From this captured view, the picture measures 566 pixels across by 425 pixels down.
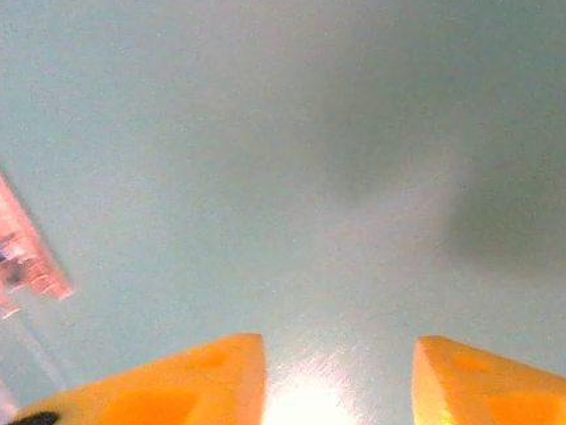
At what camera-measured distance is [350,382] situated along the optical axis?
0.485ft

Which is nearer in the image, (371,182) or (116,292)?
(371,182)

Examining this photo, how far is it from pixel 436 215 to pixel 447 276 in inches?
0.63

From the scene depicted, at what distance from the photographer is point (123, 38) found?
11.3 cm

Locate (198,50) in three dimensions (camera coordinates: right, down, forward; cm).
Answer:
(-1.7, -3.3, 10.6)

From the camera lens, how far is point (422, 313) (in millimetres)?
121

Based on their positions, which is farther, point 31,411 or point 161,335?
point 161,335

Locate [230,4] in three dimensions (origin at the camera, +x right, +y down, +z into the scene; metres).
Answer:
(-0.010, -0.039, 0.096)

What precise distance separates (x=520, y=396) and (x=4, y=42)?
134 mm

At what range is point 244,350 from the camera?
0.278 feet

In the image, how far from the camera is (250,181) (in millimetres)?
120

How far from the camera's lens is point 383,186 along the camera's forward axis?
4.14 inches

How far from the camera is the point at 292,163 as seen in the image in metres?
0.112

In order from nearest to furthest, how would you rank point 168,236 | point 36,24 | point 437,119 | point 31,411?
point 31,411 → point 437,119 → point 36,24 → point 168,236

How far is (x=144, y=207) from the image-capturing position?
0.142 metres

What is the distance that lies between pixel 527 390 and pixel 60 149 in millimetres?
126

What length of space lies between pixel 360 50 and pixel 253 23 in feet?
0.070

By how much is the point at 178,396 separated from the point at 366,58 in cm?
6.2

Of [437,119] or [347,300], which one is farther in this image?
[347,300]

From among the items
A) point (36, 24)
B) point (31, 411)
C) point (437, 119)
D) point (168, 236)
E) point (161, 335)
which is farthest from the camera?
point (161, 335)

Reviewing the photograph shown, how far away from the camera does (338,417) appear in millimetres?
160

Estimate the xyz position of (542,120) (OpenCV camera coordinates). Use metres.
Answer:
(0.044, -0.015, 0.083)

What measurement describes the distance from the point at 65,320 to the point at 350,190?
13.6cm
